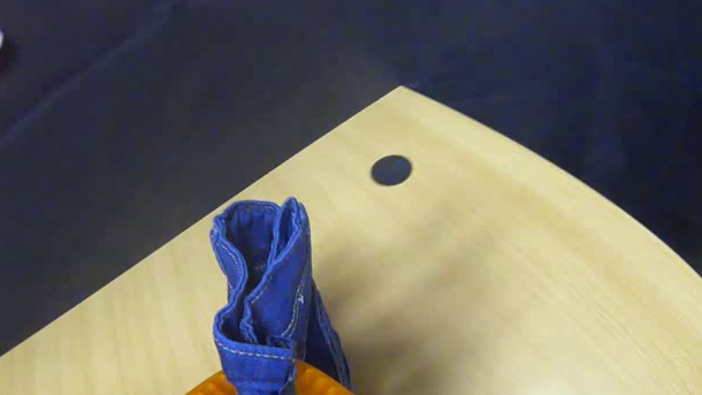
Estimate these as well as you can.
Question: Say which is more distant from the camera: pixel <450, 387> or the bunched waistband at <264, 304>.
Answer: Pixel <450, 387>

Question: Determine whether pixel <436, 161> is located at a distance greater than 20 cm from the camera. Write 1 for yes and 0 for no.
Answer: 1

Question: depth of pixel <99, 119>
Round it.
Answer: 30 cm

